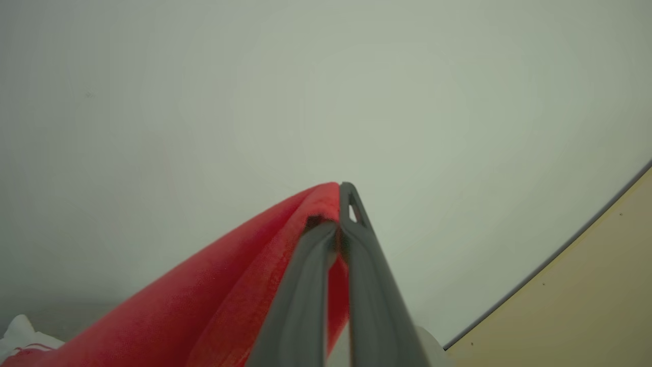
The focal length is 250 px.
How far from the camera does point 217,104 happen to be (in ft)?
1.070

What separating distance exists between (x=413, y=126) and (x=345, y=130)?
117 mm

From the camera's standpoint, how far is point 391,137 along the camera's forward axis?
430mm

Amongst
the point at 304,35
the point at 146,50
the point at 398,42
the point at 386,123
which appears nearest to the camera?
the point at 146,50

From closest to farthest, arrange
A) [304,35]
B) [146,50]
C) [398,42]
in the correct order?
[146,50], [304,35], [398,42]

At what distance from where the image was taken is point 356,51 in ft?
1.110

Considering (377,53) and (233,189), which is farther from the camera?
(233,189)

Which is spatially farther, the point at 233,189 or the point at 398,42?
the point at 233,189

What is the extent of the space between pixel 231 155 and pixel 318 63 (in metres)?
0.188

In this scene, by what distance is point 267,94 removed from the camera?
0.336 meters

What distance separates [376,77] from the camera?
36.4 centimetres

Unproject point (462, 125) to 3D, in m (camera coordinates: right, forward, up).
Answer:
(0.239, 0.435, 0.098)

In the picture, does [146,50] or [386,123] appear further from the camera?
[386,123]

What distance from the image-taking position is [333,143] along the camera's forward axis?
16.42 inches

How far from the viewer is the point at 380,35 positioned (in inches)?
13.28

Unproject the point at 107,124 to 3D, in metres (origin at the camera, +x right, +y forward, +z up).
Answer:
(-0.289, 0.322, 0.076)

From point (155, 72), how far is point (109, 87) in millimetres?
75

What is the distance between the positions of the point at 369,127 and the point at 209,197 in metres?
0.290

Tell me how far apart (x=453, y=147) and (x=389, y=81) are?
0.617ft

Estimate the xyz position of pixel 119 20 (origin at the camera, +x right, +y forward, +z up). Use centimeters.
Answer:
(-18.8, 21.7, 14.6)

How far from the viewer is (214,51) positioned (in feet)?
0.847

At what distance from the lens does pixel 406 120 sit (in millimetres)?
414

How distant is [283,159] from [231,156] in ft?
0.264
